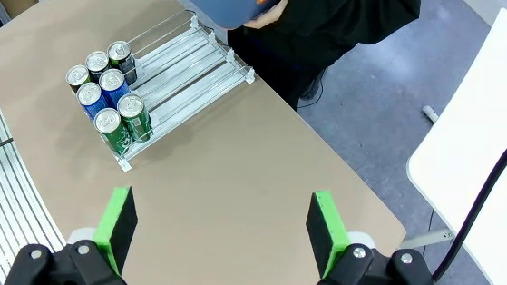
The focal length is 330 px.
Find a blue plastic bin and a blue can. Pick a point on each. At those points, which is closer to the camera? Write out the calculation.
Blue plastic bin: pixel (226, 3), depth ~ 49.9 cm
Blue can: pixel (112, 82), depth ~ 62.6 cm
Comparison: 49.9 < 62.6
Answer: blue plastic bin
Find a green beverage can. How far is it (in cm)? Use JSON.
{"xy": [109, 124], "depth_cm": 58.3}
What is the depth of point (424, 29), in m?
2.100
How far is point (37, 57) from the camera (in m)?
0.826
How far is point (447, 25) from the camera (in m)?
2.140
